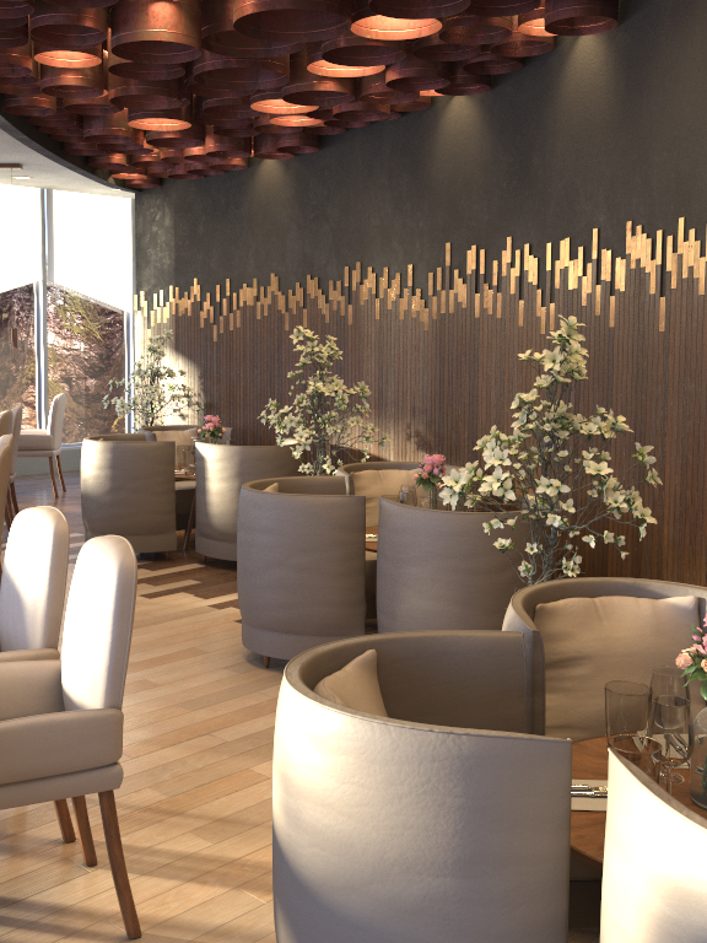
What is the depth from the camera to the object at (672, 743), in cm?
220.7
